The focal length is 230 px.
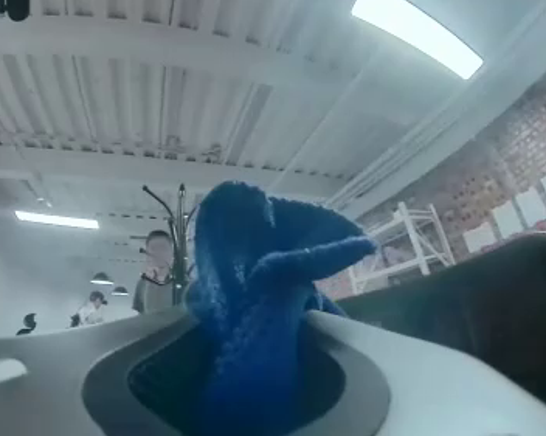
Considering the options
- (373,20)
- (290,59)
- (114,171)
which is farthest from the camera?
(114,171)

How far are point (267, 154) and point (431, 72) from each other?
2.043m

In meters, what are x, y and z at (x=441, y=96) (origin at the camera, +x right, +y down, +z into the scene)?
(1.933, -1.279, 2.160)

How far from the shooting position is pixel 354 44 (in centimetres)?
159.2

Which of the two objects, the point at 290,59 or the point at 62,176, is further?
the point at 62,176

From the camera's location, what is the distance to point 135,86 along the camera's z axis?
5.289ft

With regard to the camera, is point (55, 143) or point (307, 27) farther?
point (55, 143)

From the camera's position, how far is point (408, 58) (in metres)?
1.705

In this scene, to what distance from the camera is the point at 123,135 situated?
210.8cm

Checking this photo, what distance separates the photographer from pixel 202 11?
3.804 feet

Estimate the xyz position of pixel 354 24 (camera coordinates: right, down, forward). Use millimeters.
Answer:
(680, -1462, 1423)

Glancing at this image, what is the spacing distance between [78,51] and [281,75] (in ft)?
4.735

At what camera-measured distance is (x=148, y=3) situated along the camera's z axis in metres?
1.022

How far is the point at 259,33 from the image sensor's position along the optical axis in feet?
4.653

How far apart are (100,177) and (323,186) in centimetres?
300.2

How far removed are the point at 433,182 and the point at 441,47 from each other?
67.40 inches

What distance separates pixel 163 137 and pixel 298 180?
75.07 inches

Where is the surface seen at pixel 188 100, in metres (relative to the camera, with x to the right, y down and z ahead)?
(-0.765, -1.082, 1.882)

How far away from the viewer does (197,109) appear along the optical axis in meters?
2.009

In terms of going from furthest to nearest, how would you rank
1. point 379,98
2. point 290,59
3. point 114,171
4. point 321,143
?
point 321,143 > point 114,171 > point 379,98 > point 290,59

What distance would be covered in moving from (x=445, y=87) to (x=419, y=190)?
1.198m

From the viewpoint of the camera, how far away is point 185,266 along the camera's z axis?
2.586 ft

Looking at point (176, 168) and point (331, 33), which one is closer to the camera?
point (331, 33)
